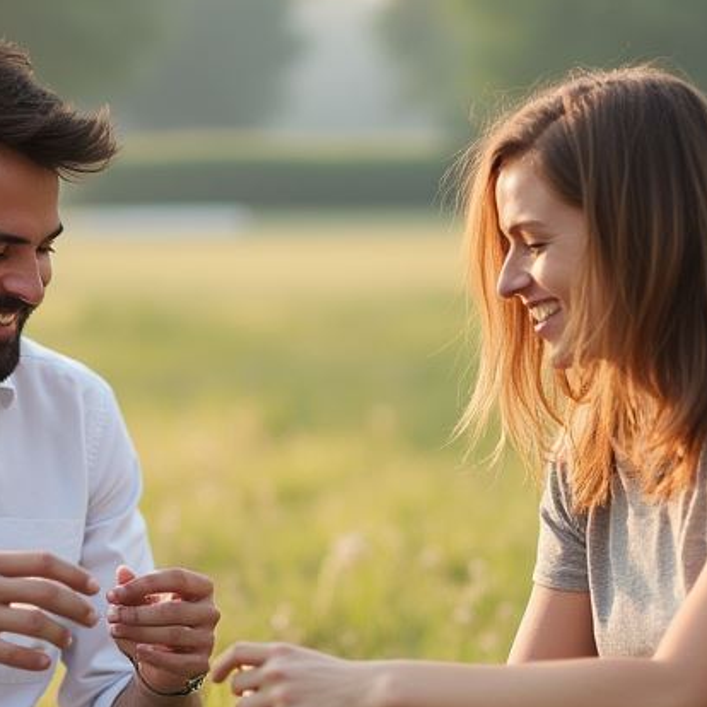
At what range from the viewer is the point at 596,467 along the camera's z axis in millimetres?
3668

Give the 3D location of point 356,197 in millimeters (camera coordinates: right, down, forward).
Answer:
(72, -5080, 66967)

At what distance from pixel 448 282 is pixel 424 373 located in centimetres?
1017

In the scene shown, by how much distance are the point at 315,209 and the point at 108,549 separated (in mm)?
63184

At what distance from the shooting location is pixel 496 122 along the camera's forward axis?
397 cm

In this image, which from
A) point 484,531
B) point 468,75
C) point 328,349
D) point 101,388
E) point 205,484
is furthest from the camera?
point 468,75

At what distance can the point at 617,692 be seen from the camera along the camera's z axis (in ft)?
10.2

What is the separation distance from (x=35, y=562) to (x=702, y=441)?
1.14 m

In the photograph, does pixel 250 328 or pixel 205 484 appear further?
pixel 250 328

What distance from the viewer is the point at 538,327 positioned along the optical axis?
3.64m

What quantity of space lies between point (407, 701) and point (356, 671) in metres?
0.11

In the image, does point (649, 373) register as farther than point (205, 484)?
No

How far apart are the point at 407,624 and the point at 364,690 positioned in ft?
11.6

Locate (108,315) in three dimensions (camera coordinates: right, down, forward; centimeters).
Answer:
(-235, -37, 1943)

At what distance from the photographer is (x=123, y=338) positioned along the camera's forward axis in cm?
1768

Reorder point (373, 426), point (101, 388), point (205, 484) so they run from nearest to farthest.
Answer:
point (101, 388) < point (205, 484) < point (373, 426)

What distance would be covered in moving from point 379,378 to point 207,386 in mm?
1492

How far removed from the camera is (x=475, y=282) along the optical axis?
3.89m

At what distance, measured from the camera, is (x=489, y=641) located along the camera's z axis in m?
6.13

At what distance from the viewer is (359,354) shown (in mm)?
16611

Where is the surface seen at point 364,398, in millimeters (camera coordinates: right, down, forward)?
(74, 304, 13510)

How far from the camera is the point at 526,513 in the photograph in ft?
28.6
